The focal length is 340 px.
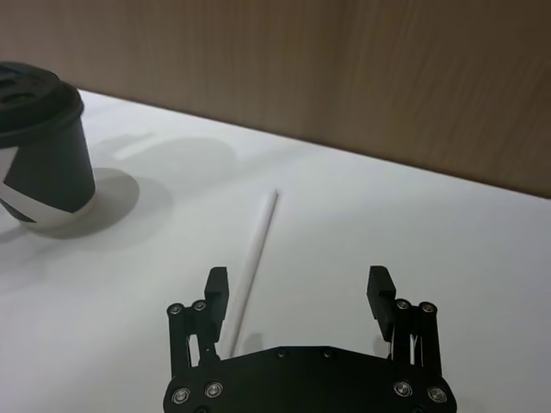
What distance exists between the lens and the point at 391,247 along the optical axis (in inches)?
11.29

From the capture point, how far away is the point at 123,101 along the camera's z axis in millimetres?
442

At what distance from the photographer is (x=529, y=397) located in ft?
0.67

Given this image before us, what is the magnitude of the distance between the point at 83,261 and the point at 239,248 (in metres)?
0.12

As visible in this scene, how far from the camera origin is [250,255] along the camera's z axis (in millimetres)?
268

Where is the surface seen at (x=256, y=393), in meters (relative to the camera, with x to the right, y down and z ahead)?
(-0.006, 0.055, 0.099)

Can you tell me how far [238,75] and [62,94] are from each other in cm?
18.8

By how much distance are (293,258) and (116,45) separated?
1.088ft

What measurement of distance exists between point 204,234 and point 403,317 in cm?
18.2

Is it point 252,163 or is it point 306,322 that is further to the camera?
point 252,163

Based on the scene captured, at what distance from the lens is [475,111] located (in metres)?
0.32

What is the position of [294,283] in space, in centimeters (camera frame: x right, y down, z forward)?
(1.3, 5.8, 25.2)

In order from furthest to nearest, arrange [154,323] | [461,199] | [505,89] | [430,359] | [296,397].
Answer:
[461,199]
[505,89]
[154,323]
[430,359]
[296,397]

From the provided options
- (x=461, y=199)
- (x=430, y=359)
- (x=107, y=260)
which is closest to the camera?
(x=430, y=359)

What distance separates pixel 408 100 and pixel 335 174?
0.10 metres

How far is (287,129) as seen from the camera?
39.7 cm

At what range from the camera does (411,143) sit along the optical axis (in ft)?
1.18

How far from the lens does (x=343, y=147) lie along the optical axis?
38.9cm

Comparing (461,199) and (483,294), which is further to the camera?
(461,199)

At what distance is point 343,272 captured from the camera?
264mm

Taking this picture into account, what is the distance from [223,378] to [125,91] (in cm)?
42.9

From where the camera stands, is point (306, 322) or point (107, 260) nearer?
point (306, 322)

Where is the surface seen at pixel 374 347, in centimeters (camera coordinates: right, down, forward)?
(6.4, 9.2, 21.9)
